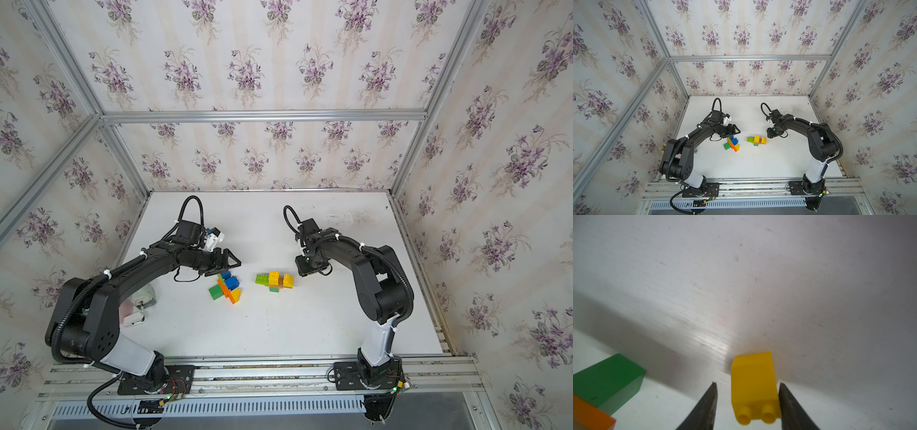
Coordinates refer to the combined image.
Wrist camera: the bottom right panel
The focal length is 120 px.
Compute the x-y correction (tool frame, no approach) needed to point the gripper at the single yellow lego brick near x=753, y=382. right by 0.5 centimetres; up by 1.8 centimetres
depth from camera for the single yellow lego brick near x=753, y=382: 8.1 centimetres
